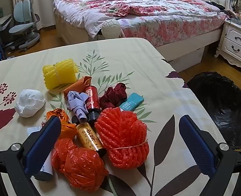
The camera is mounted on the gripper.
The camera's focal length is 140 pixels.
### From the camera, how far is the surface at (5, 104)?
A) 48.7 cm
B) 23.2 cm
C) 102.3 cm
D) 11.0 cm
B) 23.2 cm

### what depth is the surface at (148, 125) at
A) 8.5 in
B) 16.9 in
A) 8.5 in

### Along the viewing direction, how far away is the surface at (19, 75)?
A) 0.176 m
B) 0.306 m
B) 0.306 m

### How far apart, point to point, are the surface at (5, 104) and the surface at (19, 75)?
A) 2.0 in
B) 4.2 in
B) 4.2 in

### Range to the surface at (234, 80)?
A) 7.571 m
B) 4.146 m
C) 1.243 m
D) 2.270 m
C) 1.243 m

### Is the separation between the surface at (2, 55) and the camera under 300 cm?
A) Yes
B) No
A) Yes

